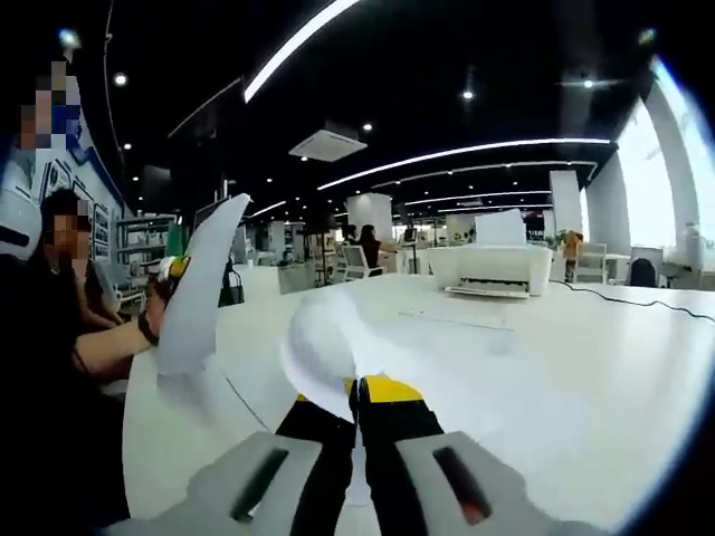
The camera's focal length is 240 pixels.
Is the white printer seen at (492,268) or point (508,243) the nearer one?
Closer: the white printer seen at (492,268)

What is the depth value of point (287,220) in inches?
Approximately 209.8 in.

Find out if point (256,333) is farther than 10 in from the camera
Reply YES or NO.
YES.

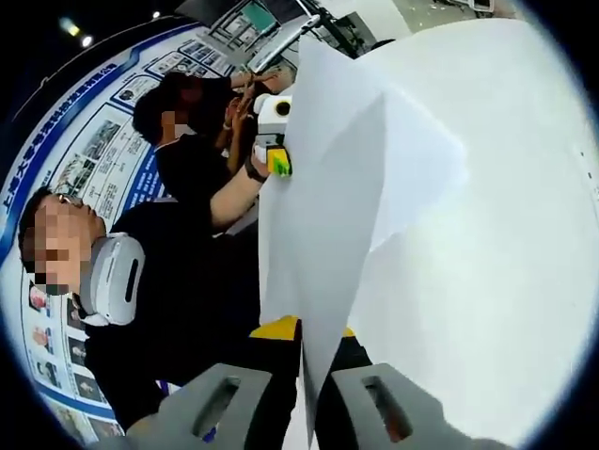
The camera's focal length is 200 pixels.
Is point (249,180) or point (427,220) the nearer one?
Closer: point (427,220)

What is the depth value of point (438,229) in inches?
Approximately 6.9 in.

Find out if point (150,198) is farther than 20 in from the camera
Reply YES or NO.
YES.

